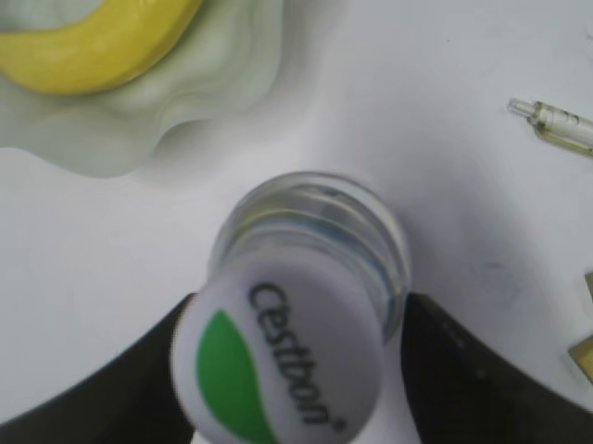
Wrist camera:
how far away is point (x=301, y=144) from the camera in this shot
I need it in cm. 23.8 cm
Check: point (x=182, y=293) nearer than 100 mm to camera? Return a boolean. False
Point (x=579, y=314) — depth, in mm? 224 mm
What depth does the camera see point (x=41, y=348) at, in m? 0.259 m
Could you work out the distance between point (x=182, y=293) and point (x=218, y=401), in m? 0.187 m
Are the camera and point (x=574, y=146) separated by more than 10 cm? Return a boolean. True
